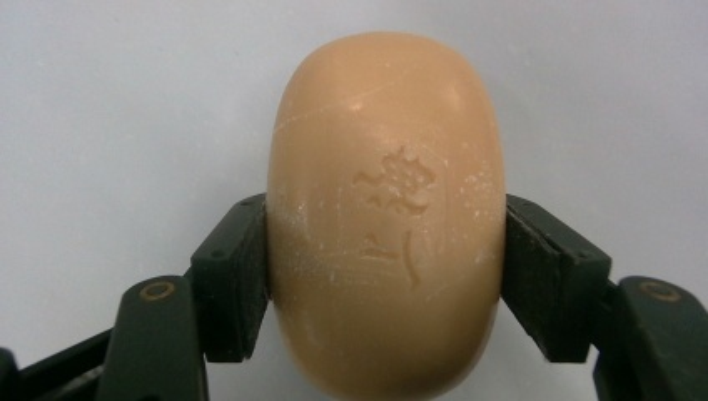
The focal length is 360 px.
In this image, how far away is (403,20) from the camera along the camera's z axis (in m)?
0.119

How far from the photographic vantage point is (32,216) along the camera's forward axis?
119 millimetres

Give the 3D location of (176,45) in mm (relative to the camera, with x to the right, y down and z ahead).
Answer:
(-59, -51, 120)

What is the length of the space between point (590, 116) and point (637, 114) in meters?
0.015

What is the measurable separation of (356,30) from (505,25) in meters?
0.049

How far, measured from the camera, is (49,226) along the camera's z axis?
119 mm

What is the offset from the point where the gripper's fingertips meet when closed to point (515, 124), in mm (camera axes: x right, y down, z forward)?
(44, -31, 5)

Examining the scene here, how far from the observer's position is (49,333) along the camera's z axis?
0.118 meters

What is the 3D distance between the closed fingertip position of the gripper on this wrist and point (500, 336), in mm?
53

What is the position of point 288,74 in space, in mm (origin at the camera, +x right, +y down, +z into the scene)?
(-21, -41, 119)

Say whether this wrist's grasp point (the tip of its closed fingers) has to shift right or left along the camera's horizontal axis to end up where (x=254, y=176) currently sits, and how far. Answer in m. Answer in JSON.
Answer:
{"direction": "left", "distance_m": 0.041}

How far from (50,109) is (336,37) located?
9.9 centimetres

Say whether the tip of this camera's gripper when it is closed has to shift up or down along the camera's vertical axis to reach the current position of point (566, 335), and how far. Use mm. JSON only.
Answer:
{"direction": "down", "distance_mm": 20}

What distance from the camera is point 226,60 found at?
0.120 m

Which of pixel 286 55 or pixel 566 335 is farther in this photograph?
pixel 286 55

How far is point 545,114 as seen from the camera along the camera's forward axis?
0.117 meters

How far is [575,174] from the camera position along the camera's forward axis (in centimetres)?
11.6

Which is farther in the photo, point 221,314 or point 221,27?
point 221,27

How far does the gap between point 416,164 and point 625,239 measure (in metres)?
0.087

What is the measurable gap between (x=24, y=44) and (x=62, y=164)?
4.3 centimetres

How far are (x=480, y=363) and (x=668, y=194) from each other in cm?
8.1

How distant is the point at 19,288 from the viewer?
11.9 cm

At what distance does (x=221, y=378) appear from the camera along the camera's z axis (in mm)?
117

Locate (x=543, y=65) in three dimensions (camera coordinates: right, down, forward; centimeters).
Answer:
(6.2, -4.4, 11.8)
